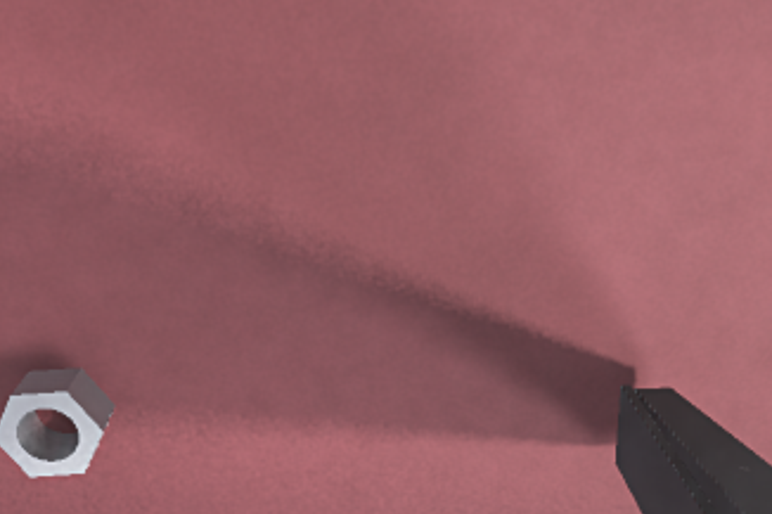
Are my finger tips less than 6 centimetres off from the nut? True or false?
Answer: true
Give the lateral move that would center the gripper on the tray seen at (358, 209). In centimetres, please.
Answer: right 1.5
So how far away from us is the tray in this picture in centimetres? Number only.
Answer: 10.8
